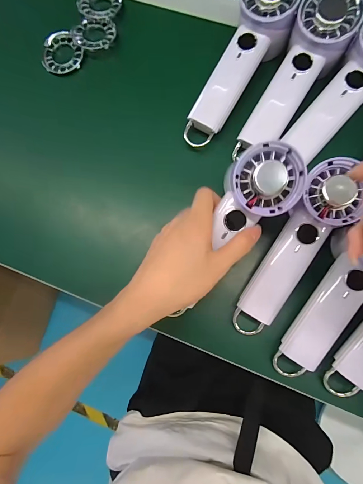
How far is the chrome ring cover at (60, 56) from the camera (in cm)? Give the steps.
Opposite edges: (62, 30), (62, 75)
Actual size: about 6.0 cm
Size in pixels = 75 - 30 = 45 px
Focal length: about 270 px
Depth = focal length * actual size / size in pixels = 270 * 6.0 / 45 = 36.0 cm
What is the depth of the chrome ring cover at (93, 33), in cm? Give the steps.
Opposite edges: (70, 32), (117, 32)
Actual size: about 6.2 cm
Size in pixels = 117 - 70 = 47 px
Depth = focal length * actual size / size in pixels = 270 * 6.2 / 47 = 35.6 cm
